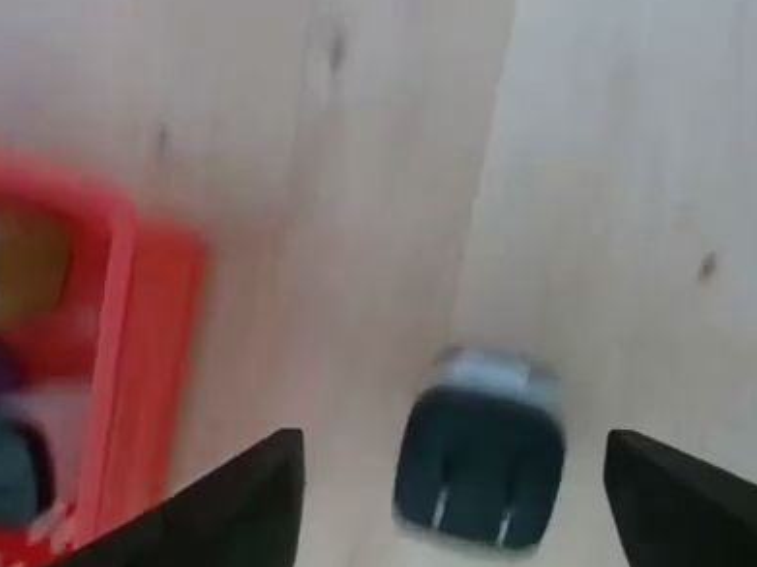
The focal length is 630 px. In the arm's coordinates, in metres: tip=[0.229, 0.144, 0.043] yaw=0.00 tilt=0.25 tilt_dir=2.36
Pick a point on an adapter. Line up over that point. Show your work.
Adapter: pixel (479, 469)
Where the gripper would land: (458, 435)
Gap right in the picture ≈ 0.004 m
Gap up in the picture ≈ -0.006 m
Picture right, in the arm's axes = (cos(yaw), sin(yaw)) = (cos(0.00), sin(0.00)) = (1.000, 0.000)
Picture up, in the arm's axes = (-sin(yaw), cos(yaw)) = (0.000, 1.000)
Move = gap right × picture right + gap up × picture up = 0.004 × (1.000, 0.000) + (-0.006) × (0.000, 1.000) = (0.004, -0.006) m
Target = tip + move = (0.229, 0.144) + (0.004, -0.006) = (0.233, 0.138) m
Distance to move = √(0.004² + (-0.006)²) = 0.007 m
Lined up before moving (within 0.02 m)? 0.007 < 0.02, so yes
